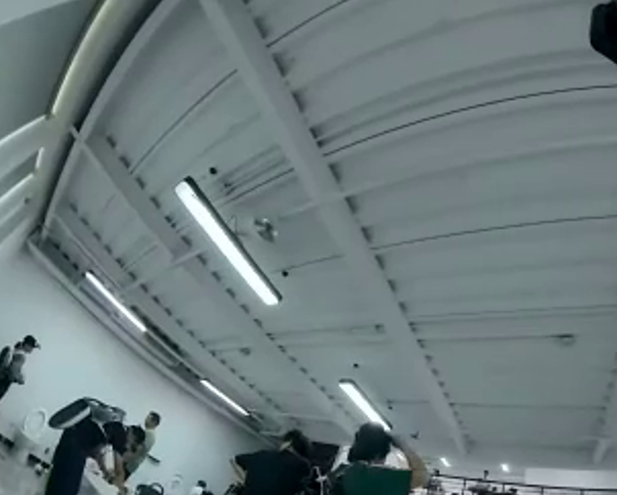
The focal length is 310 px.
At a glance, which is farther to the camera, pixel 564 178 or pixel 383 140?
pixel 383 140

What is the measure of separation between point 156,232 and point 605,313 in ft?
12.908

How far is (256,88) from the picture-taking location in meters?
1.813

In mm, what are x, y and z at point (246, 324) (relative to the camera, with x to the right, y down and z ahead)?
(-744, 851, 3656)

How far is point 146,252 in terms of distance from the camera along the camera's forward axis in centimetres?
380.9

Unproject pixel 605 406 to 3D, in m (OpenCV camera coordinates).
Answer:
(2.900, 1.378, 1.828)

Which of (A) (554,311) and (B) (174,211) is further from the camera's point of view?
(B) (174,211)

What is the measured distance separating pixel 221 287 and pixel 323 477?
2.579 meters

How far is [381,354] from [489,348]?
1143mm

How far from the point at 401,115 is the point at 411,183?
0.396 meters

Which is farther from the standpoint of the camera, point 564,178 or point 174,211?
point 174,211

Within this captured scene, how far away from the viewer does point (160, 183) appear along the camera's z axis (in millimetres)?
2991

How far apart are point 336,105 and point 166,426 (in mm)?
5206

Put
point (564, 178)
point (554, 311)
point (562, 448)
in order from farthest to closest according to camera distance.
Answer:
1. point (562, 448)
2. point (554, 311)
3. point (564, 178)

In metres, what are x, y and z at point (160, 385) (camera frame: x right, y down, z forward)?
(-2.547, 2.044, 4.824)

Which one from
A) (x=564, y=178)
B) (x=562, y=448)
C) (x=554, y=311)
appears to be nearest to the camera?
(x=564, y=178)

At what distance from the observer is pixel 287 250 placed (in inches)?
107.88

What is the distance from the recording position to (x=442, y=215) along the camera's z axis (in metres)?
1.878

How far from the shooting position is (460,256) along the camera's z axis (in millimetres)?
1956

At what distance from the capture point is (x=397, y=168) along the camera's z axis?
1872mm

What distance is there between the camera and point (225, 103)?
220.9 cm

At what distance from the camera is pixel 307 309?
10.262 ft

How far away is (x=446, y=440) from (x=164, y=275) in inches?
173.08
